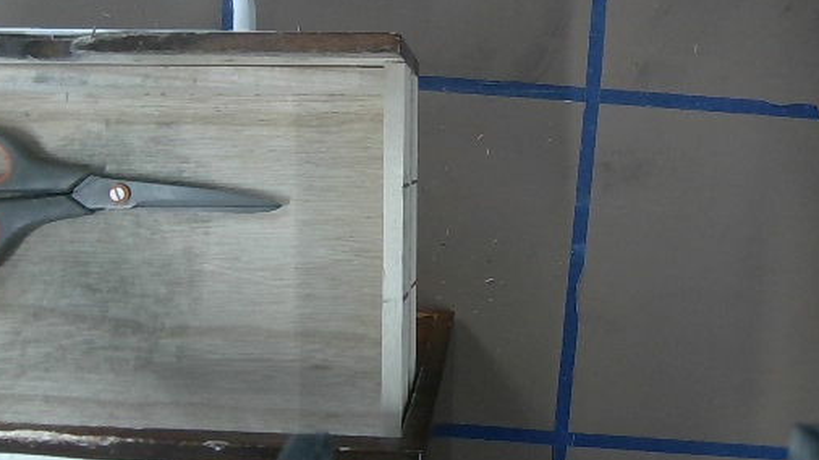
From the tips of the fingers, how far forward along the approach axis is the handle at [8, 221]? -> Roughly 6.7in
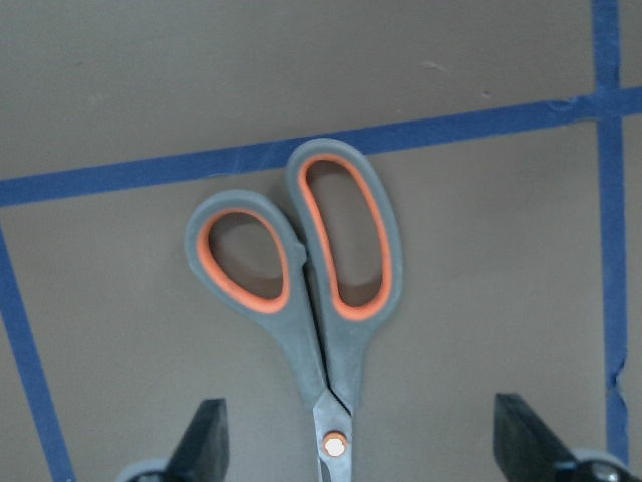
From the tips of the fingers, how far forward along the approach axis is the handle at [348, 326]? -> Roughly 0.8in
